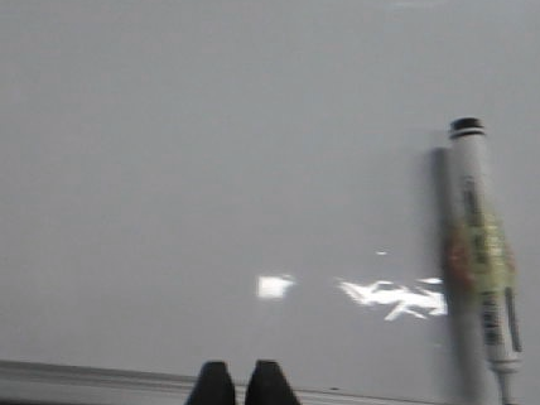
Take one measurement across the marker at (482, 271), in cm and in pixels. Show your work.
True size ≈ 2.6 cm
Edges: (456, 277), (513, 264)
Size in pixels = sqrt((513 - 456)^2 + (277 - 264)^2) = 58 px
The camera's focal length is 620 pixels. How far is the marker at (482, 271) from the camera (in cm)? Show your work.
Depth = focal length * true size / size in pixels = 620 * 2.6 / 58 = 27.8 cm
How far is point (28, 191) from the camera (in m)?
0.303
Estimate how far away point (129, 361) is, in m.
0.297
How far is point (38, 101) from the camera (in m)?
0.309
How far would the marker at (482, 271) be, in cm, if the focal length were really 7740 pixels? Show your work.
Depth = focal length * true size / size in pixels = 7740 * 2.6 / 58 = 347.0 cm
